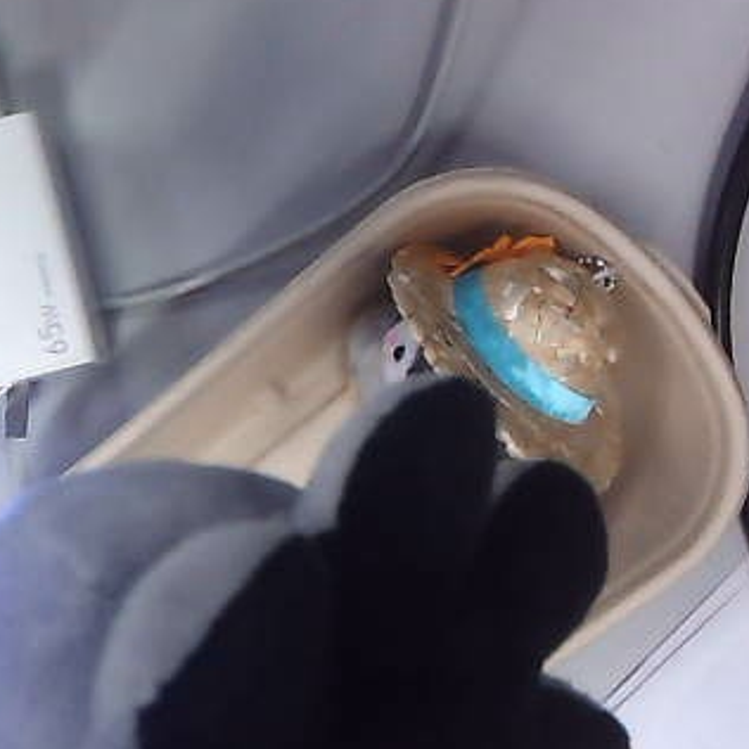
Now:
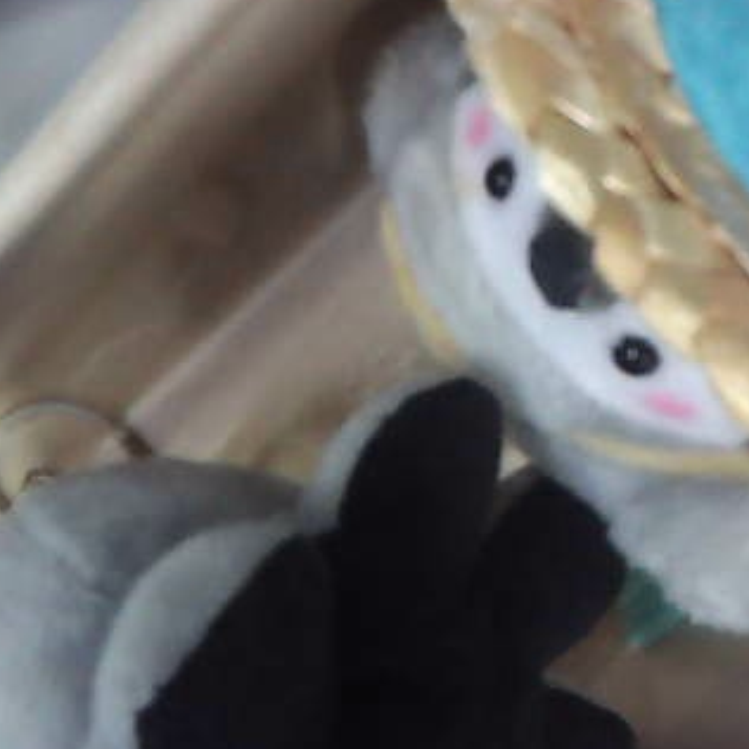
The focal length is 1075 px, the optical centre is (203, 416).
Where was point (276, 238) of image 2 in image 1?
[302, 413]
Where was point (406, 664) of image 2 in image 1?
moved
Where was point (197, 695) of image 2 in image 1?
moved
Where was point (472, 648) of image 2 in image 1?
on the gripper
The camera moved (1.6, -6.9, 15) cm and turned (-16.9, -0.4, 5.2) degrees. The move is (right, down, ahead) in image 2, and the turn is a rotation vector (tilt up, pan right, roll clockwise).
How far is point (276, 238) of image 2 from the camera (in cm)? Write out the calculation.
In image 1: (302, 413)
Lens distortion: small
Corrected for the turn = (302, 413) rotated by (16.9, 0.4, -5.2) degrees = (299, 76)
Shift in y = 76 - 238 = -162 px
Pixels from centre = 76 - 416 = -340 px
Depth = (focal length · move down - pixels from centre · move ahead) / shift = (1075 · (-6.9) - (-340) · 15) / (-162) = (-7417.5 - (-5100)) / (-162) = -2317.5 / (-162) = 14.3 cm
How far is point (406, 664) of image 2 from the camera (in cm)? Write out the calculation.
In image 1: it moved, so can't triangulate
Depth by eye ≈ 9.4 cm
